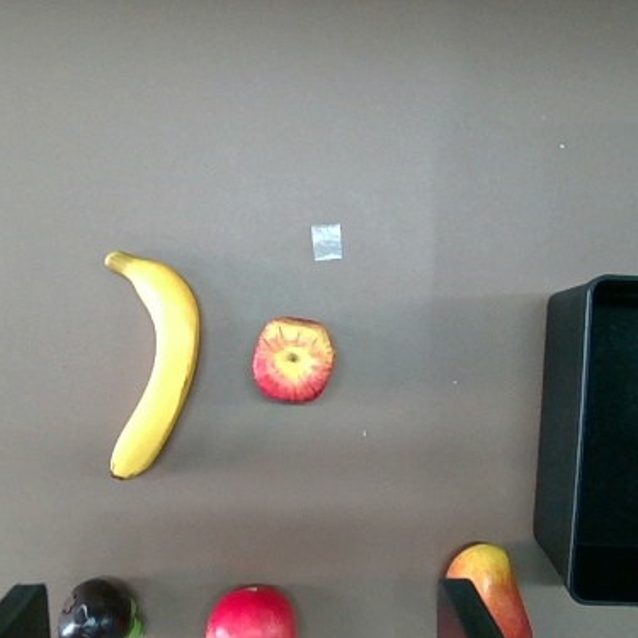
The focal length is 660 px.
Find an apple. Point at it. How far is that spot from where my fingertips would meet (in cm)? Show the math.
Where the fingertips would meet: at (248, 597), depth ≈ 16.4 cm
Apple: at (293, 349), depth ≈ 51.1 cm
Forward = object depth - fingertip depth = 51.1 - 16.4 = 34.7 cm
Right of the fingertips ≈ 1.3 cm
Down from the fingertips ≈ -6.1 cm
Straight-line distance = √(forward² + right² + down²) = √(34.7² + 1.3² + (-6.1)²) = 35.3 cm
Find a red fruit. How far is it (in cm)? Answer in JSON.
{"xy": [252, 621], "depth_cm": 52.2}
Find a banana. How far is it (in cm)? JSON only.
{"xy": [169, 298], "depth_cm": 53.9}
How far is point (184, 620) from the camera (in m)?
0.583
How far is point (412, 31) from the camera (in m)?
0.554
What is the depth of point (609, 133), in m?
0.558
